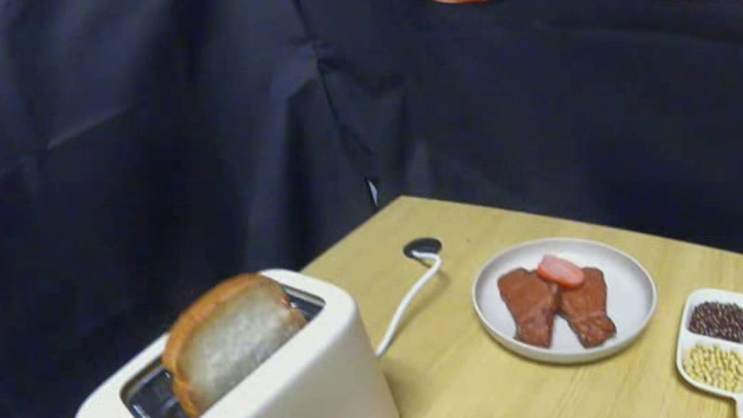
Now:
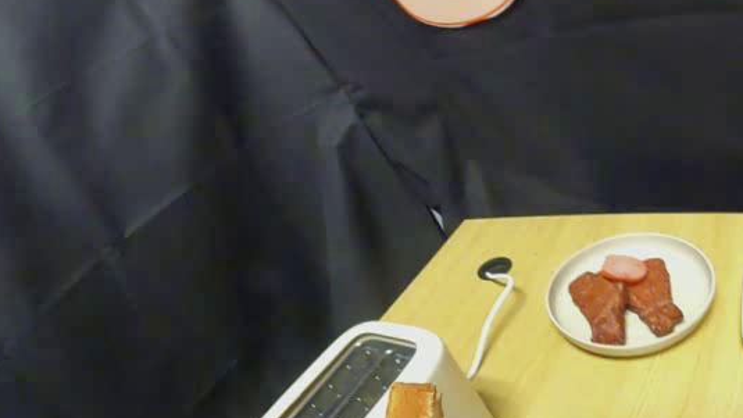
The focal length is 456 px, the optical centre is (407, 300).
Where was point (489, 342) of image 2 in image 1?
[403, 321]
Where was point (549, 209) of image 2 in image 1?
[487, 202]
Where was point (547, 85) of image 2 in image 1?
[525, 77]
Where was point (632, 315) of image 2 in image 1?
[561, 321]
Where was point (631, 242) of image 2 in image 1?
[572, 247]
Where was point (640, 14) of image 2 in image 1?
[642, 27]
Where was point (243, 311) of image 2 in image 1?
[147, 252]
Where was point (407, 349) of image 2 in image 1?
[313, 306]
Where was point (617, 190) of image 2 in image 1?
[563, 196]
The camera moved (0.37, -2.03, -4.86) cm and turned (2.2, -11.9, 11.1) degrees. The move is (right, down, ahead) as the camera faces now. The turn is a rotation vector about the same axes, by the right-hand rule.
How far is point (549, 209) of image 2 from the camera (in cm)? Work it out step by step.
Match in image 1: (487, 202)
Lens distortion: too large to triangulate
Depth ≈ 93.8 cm
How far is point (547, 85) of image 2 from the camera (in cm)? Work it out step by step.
Match in image 1: (525, 77)
Lens distortion: too large to triangulate
Depth ≈ 67.9 cm
